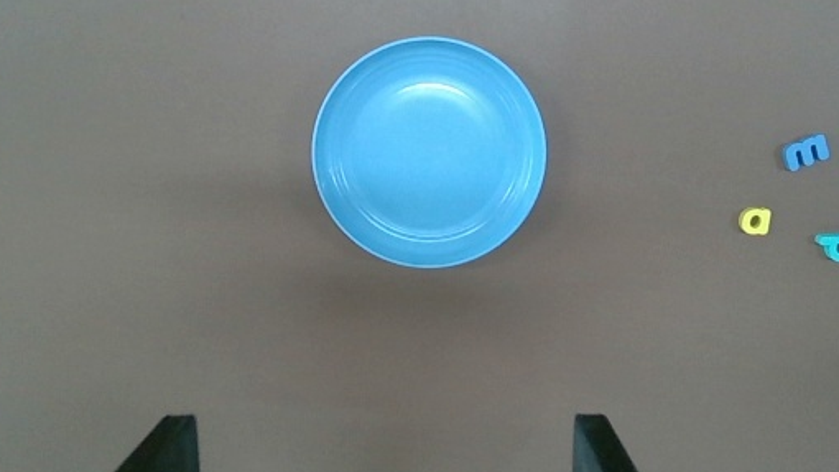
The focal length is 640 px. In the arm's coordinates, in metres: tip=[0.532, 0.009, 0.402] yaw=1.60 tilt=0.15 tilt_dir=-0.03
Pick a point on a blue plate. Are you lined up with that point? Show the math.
Blue plate: pixel (428, 132)
Where the gripper would land: (419, 153)
Gap right in the picture ≈ 0.009 m
Gap up in the picture ≈ 0.018 m
Picture right, in the arm's axes = (cos(yaw), sin(yaw)) = (cos(1.60), sin(1.60)) = (-0.029, 1.000)
Picture up, in the arm's axes = (-sin(yaw), cos(yaw)) = (-1.000, -0.029)
Move = gap right × picture right + gap up × picture up = 0.009 × (-0.029, 1.000) + 0.018 × (-1.000, -0.029) = (-0.018, 0.008) m
New position = tip + move = (0.532, 0.009) + (-0.018, 0.008) = (0.514, 0.017) m
Length of the move = √((-0.018)² + 0.008²) = 0.01970 m
Lined up (within 0.02 m)? 0.01970 < 0.02, so yes
